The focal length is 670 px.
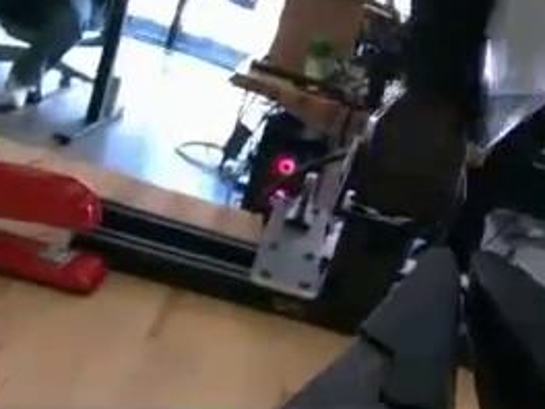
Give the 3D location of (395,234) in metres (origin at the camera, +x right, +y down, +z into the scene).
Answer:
(0.095, 0.023, 0.504)

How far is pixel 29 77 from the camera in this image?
10.139 feet

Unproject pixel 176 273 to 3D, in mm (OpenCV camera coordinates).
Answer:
(-66, 50, 513)

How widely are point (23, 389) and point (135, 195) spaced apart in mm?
276

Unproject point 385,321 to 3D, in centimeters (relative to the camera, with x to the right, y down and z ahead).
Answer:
(1.3, 1.3, 7.7)

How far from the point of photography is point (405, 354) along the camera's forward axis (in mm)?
68

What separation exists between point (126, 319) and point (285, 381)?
111 millimetres

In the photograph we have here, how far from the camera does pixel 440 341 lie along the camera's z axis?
0.07 meters

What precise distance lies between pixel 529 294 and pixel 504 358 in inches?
0.39

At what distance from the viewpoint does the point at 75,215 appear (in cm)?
48.5

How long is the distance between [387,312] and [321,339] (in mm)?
419

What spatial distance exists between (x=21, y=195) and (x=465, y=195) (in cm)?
30.6

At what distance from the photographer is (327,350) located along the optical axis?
479mm

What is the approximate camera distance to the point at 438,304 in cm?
8.0

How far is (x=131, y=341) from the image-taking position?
1.445 feet

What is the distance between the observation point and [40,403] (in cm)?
37.0

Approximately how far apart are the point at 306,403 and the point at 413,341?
0.02 metres

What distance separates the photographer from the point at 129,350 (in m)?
0.43
